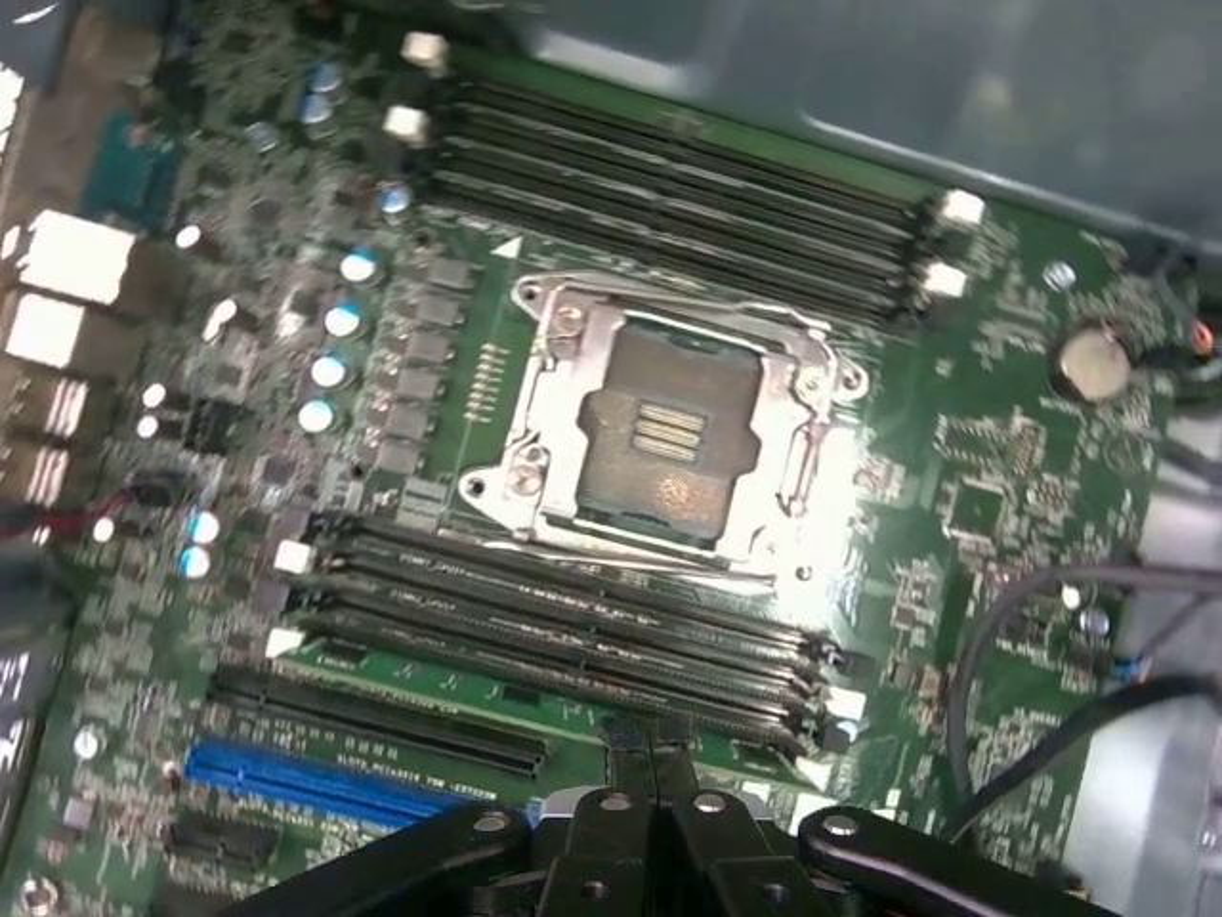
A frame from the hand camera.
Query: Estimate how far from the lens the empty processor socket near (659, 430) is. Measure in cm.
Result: 20.7 cm.
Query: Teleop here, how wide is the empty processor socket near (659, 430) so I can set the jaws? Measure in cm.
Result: 8.4 cm.
